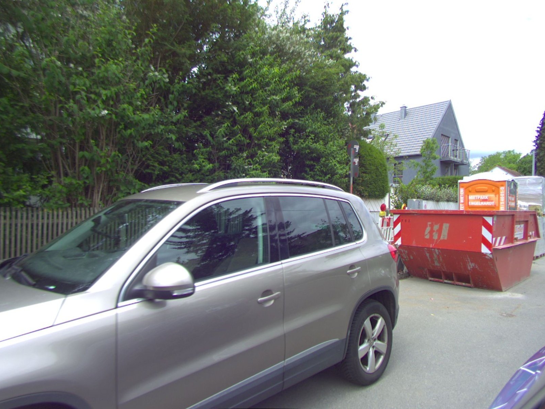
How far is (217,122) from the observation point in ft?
20.7

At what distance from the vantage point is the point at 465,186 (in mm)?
9202

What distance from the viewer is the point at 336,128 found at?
863 cm

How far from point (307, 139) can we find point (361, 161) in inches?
98.4

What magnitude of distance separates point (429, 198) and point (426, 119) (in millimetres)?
23086

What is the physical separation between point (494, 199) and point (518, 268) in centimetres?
258

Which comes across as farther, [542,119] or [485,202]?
[542,119]

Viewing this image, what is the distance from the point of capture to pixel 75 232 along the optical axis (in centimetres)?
262

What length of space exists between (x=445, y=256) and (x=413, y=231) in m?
0.69

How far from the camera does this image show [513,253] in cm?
635

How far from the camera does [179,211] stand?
1.94 metres

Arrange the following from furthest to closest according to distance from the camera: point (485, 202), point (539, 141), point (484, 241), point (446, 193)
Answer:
point (539, 141) > point (446, 193) > point (485, 202) > point (484, 241)

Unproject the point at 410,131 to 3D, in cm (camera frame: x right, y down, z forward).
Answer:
(1299, -661, 3242)

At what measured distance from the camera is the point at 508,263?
6.21 meters

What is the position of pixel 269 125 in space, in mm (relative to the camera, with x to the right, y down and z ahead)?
(-78, -1562, 6968)

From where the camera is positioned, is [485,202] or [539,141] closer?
[485,202]

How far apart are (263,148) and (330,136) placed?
230cm

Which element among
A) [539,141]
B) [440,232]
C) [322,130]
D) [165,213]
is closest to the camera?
[165,213]

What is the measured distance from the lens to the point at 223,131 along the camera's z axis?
6.11 metres

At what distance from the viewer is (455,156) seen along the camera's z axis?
31380 millimetres

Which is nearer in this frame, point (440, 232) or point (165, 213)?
point (165, 213)

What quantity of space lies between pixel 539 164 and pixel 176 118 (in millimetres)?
53721

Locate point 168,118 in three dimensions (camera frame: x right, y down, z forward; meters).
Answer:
(-1.72, -1.36, 5.50)
